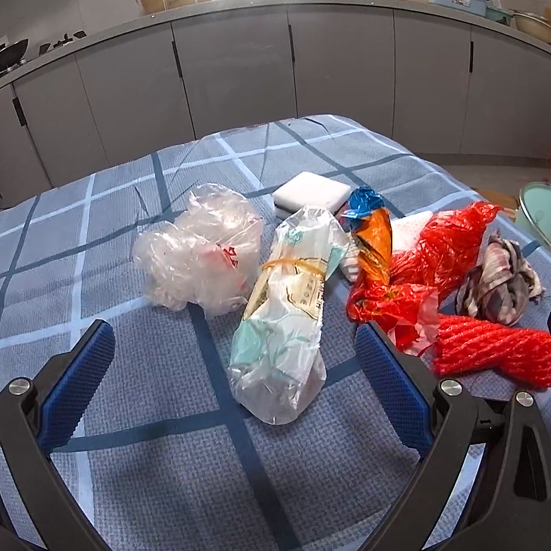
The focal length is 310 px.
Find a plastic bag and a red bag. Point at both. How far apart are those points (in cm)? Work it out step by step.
Plastic bag: at (201, 259), depth: about 18.4 cm
Red bag: at (444, 254), depth: about 18.3 cm
Gap across the image: about 17.1 cm
Depth gap = 18.4 - 18.3 = 0.1 cm
Straight-line distance = sqrt(gap across the image^2 + depth gap^2) = sqrt(17.1^2 + 0.1^2) = 17.1 cm
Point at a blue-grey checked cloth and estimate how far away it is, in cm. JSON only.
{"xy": [171, 469], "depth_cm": 13.1}
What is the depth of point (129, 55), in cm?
98.5
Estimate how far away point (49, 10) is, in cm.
119.0
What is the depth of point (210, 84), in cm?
106.8
